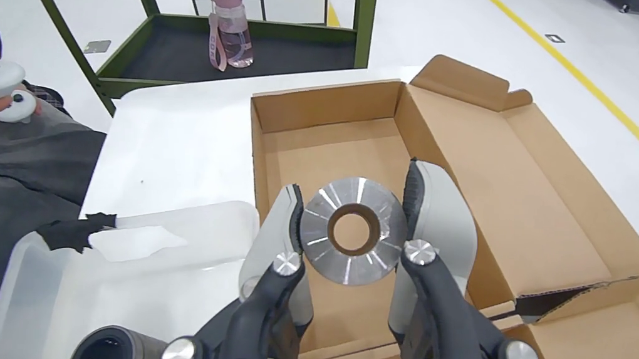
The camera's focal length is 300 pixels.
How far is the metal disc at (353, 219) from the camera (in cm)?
11.5
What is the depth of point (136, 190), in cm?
38.1
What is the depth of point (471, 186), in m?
0.33
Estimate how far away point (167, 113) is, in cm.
46.2
